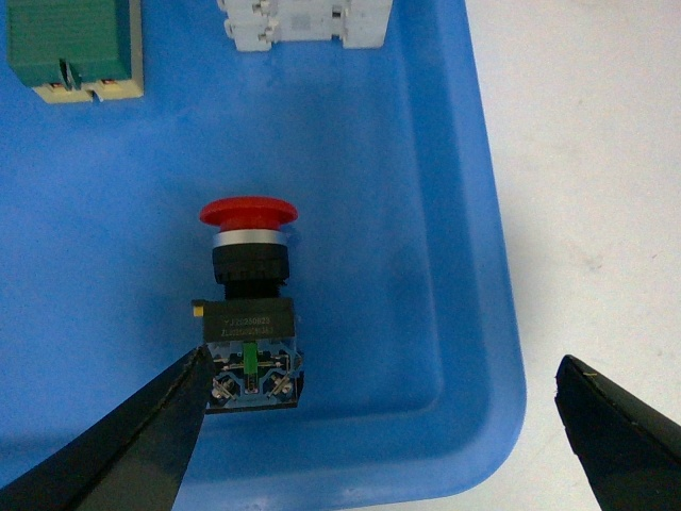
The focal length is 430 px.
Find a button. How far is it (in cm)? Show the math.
Location: (250, 303)
Edge pixels: (242, 197), (250, 409)
Span in pixels = √((250 - 242)² + (409 - 197)²) = 212 px
Real span ≈ 7.5 cm
Depth = focal length × real span / span in pixels = 430 × 7.5 / 212 = 15.2 cm
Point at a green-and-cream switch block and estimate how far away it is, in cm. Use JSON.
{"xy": [75, 48], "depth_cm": 17.1}
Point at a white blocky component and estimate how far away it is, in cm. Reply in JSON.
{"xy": [303, 21], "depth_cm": 19.7}
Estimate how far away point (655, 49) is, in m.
0.229
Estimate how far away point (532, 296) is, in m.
0.196
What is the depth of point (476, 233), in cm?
16.4
